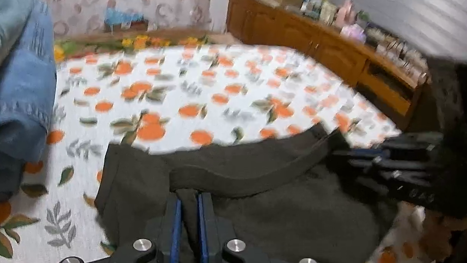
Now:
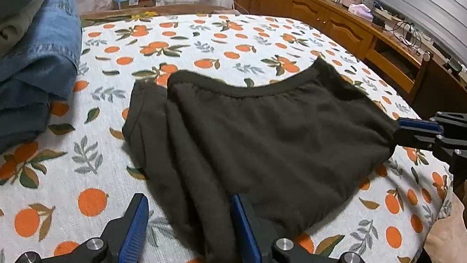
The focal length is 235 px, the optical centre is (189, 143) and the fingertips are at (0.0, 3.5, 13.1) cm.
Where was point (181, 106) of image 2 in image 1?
[158, 178]
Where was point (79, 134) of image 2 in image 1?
[52, 199]
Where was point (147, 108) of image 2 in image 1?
[120, 178]
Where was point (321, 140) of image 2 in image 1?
[309, 210]
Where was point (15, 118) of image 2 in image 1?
out of view
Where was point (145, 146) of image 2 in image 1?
[119, 221]
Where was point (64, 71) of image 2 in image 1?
[31, 137]
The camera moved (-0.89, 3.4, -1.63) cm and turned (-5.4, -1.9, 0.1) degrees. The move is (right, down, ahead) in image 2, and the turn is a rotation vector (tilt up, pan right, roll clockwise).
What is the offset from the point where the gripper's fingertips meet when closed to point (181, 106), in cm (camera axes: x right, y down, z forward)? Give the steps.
Match in image 1: (158, 178)
Lens distortion: small
With the camera's turn undone = (158, 178) rotated by (5.4, 1.9, -0.1) degrees = (166, 156)
Disparity in y = 156 - 106 = 50 px
Pixels from centre = 156 - 143 = 13 px
Depth = (focal length * move down - pixels from centre * move ahead) / disparity = (235 * 3.4 - 13 * (-1.63)) / 50 = (799 - (-21.19)) / 50 = 820.19 / 50 = 16.4 cm
Right of the camera = (x - centre x) * depth / focal length = (181 - 189) * 16.4 / 235 = -0.6 cm
Down from the camera = (y - centre y) * depth / focal length = (106 - 143) * 16.4 / 235 = -2.6 cm
From the fingertips = (right, down, depth) - fingertips = (-0.6, -2.6, 16.4) - (0.0, 3.5, 13.1) = (-0.6, -6.1, 3.3) cm
Would closing now pinch that exact spot? no
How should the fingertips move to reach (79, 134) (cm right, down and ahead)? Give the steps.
Match in image 1: (52, 199)
Lens distortion: too large to triangulate
Estimated depth: about 16.9 cm
Right of the camera: about -8.7 cm
Down from the camera: about -0.7 cm
From the fingertips = (right, down, depth) - fingertips = (-8.7, -0.7, 16.9) - (0.0, 3.5, 13.1) = (-8.7, -4.2, 3.8) cm
Would closing now pinch that exact spot? no
